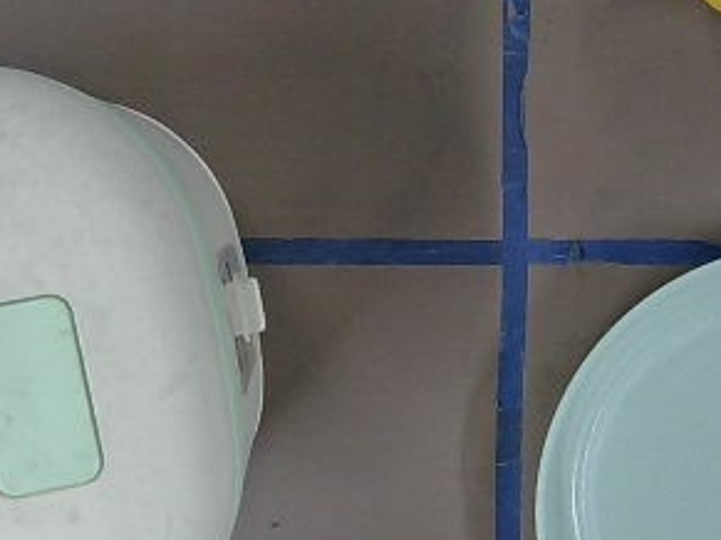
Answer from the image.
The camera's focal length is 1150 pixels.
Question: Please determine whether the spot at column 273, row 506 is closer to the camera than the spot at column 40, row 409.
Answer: no

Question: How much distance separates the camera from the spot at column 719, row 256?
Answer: 44.1 centimeters

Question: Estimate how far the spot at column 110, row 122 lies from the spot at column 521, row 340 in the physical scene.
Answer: 21.7 centimeters

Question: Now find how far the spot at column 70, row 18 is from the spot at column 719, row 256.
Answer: 26.4 centimeters

